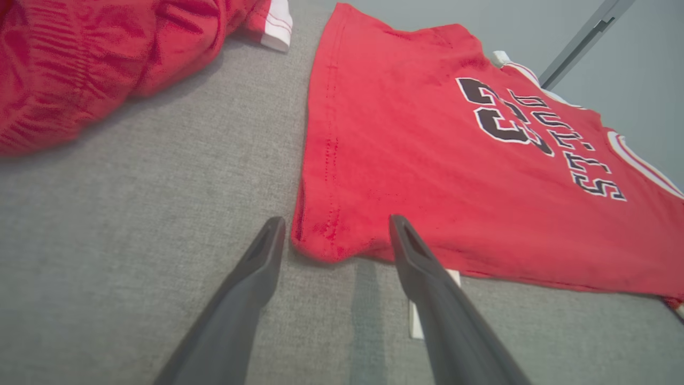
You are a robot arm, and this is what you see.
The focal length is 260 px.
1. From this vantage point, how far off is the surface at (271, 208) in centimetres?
approx. 12.0 cm
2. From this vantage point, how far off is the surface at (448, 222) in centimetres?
approx. 14.2 cm
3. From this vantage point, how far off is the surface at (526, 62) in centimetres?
approx. 67.6 cm
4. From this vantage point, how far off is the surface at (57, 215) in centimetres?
approx. 9.4 cm
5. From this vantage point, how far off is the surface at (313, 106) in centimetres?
approx. 16.1 cm
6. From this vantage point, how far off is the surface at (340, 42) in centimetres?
approx. 22.9 cm
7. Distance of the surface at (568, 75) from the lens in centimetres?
approx. 69.5 cm
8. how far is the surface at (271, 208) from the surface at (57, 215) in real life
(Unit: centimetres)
approx. 7.9 cm
